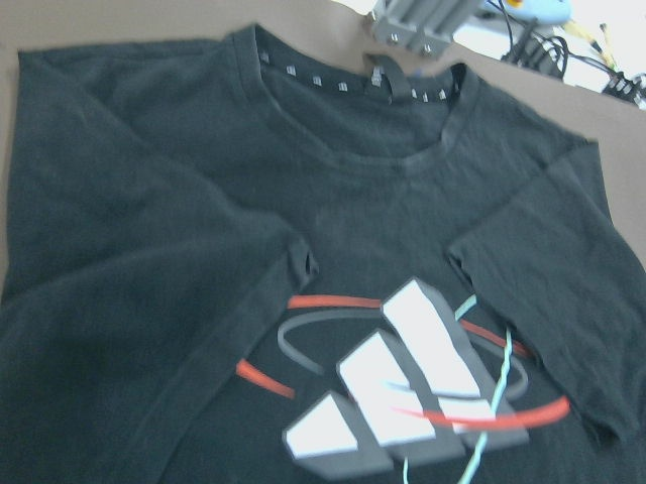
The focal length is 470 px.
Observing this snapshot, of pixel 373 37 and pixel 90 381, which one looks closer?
pixel 90 381

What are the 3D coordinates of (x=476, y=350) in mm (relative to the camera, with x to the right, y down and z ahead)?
(104, 72, 320)

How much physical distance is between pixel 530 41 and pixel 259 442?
557mm

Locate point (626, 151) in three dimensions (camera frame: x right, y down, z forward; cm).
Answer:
(30.6, -9.4, 47.3)

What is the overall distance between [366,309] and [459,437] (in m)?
0.10

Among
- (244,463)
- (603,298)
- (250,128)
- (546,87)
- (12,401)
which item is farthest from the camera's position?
(546,87)

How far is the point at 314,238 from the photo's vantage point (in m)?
0.30

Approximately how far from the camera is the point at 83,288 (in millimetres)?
240

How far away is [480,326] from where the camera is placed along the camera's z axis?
328 millimetres

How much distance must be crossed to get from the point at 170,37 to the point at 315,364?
238 mm

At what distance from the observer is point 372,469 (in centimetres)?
26.4

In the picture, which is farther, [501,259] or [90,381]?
[501,259]

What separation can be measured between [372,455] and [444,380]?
0.223ft

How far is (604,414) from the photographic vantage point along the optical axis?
0.34 metres

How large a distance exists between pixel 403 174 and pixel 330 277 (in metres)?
0.10

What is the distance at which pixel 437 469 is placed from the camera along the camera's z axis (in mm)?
278

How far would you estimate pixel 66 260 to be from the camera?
24.1 centimetres

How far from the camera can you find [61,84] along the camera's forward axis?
272 millimetres

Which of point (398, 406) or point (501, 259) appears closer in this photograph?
point (398, 406)

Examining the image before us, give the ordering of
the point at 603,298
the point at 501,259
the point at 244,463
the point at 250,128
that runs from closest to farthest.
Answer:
the point at 244,463, the point at 250,128, the point at 501,259, the point at 603,298

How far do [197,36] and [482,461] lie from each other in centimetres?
33.8

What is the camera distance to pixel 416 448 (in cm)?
27.8

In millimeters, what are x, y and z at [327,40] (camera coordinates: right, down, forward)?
(3, -162, 372)
